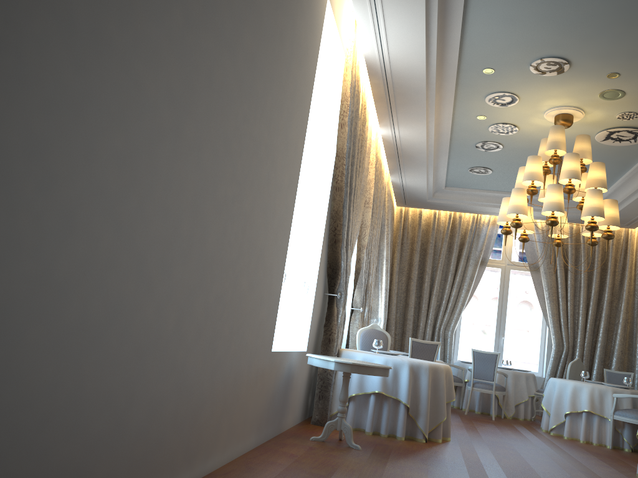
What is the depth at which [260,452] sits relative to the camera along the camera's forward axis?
14.0ft

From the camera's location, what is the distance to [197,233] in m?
2.95

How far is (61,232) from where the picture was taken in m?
1.89

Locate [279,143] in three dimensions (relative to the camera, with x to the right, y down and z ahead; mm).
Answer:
(-299, -724, 4181)

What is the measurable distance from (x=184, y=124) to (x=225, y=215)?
0.76m

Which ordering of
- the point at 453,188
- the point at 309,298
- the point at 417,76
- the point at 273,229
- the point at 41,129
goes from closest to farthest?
the point at 41,129, the point at 273,229, the point at 309,298, the point at 417,76, the point at 453,188

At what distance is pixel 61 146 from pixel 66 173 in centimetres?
9

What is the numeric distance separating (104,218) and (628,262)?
38.5ft

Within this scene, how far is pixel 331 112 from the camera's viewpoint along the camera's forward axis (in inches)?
252

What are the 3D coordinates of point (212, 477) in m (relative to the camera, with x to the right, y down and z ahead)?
(-0.66, 1.48, 3.43)

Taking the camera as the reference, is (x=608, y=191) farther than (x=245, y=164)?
Yes

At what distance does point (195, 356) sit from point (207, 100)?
141 centimetres

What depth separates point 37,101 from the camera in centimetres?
172

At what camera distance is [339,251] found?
6.36 meters

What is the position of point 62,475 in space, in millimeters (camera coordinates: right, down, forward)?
(-948, 876, 2042)

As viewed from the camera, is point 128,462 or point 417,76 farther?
point 417,76

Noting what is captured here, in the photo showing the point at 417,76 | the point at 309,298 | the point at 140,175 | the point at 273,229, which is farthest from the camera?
the point at 417,76

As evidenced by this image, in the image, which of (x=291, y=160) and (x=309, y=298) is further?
(x=309, y=298)

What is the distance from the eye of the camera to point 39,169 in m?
1.76

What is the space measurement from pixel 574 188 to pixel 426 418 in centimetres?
328

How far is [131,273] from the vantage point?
2.35m

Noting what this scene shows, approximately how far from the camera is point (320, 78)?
21.4 feet

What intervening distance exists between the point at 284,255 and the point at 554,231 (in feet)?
15.1
